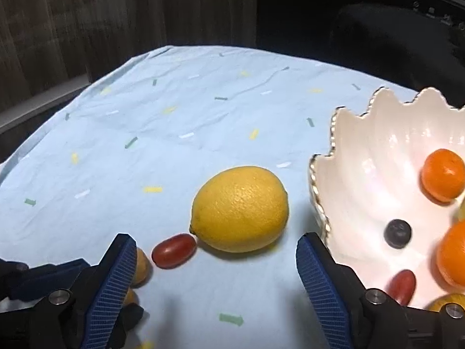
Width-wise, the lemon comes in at 5.9 cm.
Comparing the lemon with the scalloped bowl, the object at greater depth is the scalloped bowl.
